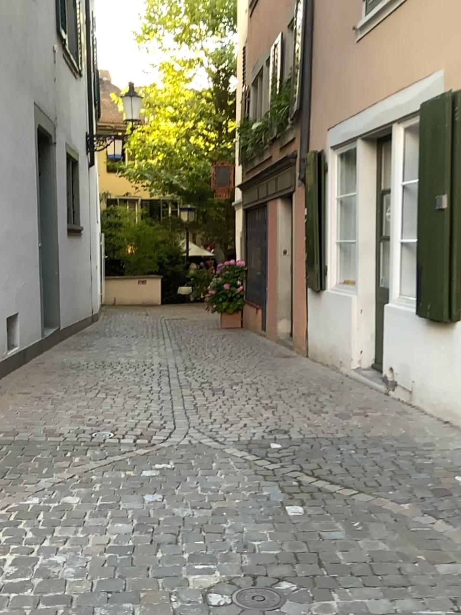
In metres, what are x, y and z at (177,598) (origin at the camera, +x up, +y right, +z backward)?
(-1.01, -0.18, -2.62)

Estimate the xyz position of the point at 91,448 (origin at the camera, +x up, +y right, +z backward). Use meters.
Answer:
(-0.86, -0.85, -4.61)

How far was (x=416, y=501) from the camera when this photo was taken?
12.0 feet

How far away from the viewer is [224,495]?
376cm

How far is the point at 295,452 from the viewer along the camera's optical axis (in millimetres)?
4556

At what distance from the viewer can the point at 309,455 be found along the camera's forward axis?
14.7ft

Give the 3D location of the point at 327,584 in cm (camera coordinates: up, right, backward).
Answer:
(-100, 35, -275)

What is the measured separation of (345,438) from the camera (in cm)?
489

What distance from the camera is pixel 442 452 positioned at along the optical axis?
4.52m

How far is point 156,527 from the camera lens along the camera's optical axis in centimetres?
330

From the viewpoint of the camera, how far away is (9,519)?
3.34 meters

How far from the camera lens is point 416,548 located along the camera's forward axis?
122 inches
